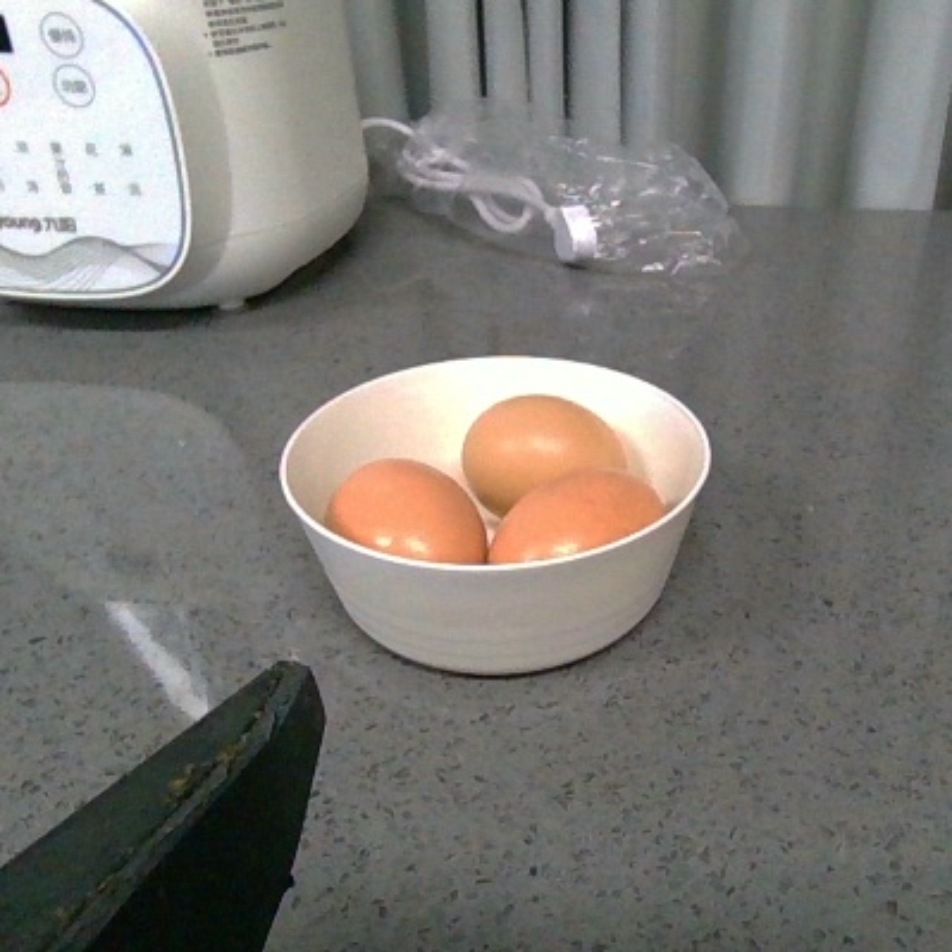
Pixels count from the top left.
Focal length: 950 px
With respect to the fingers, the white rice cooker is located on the left.
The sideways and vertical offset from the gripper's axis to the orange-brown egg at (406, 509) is 2.4 in to the left and 2.4 in down.
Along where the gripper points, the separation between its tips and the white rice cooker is 13.1 in.
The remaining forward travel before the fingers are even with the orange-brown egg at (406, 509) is 5.3 in.
